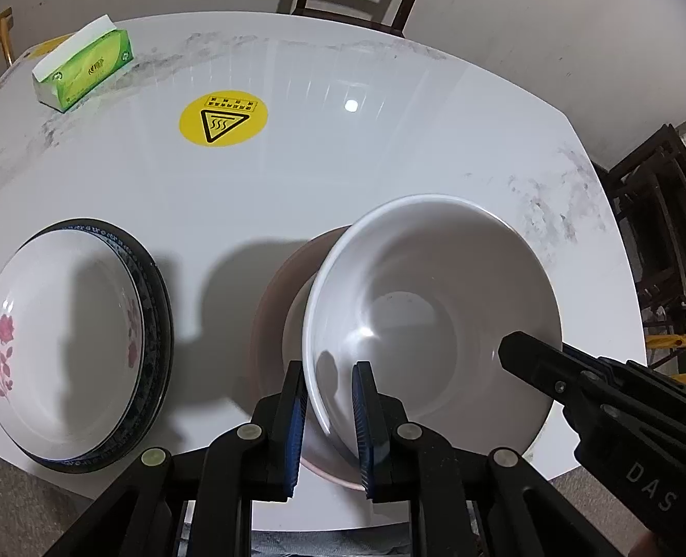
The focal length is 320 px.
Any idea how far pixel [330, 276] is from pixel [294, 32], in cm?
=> 49.6
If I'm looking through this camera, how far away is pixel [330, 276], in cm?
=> 10.6
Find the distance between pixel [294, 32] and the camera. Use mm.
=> 395
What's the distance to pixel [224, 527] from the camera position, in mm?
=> 44
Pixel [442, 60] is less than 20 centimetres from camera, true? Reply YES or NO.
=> NO
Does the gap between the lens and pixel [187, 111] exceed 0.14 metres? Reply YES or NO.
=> YES
